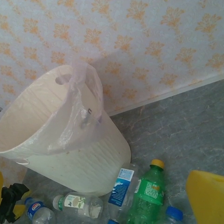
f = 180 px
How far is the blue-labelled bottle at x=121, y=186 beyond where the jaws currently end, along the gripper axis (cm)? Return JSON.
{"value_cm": 24.2}

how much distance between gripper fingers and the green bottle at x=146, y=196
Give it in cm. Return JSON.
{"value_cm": 34.2}

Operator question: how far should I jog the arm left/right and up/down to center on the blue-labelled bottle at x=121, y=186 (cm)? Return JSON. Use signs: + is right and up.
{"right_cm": 6.3, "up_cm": -28.1}

